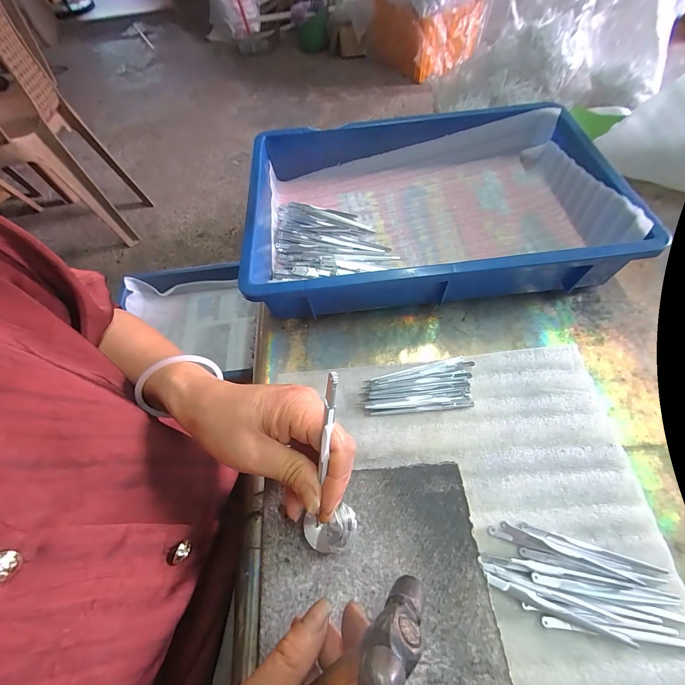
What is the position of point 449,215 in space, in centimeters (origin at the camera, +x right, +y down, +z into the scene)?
(14.9, -17.6, 44.8)

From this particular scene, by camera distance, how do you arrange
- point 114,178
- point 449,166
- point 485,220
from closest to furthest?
1. point 485,220
2. point 449,166
3. point 114,178

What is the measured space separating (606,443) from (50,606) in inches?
16.05

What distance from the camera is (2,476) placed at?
15.8 cm

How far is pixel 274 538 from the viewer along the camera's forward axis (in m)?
0.23

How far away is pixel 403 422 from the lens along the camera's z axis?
323 mm

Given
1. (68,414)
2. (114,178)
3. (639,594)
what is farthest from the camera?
(114,178)

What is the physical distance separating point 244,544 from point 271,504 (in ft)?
0.24

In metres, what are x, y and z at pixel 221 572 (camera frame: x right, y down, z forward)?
(-0.105, 0.199, 0.281)

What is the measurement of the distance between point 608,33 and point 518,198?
27.59 inches

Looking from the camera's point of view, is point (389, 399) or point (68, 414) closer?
point (68, 414)

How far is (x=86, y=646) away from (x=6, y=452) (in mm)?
102

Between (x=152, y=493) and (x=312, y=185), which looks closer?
(x=152, y=493)

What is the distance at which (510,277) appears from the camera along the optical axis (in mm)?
337

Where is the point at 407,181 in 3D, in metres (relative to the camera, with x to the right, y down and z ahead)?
(0.100, -0.246, 0.496)

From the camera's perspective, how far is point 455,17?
4.660 feet

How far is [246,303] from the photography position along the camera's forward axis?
2.516 feet

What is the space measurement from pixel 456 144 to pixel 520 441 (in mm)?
421

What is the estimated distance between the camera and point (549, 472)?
0.29m

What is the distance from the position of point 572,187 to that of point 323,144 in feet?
1.11

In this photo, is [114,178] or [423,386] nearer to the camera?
[423,386]

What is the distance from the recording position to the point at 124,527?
182 mm

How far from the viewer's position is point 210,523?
23.9 cm
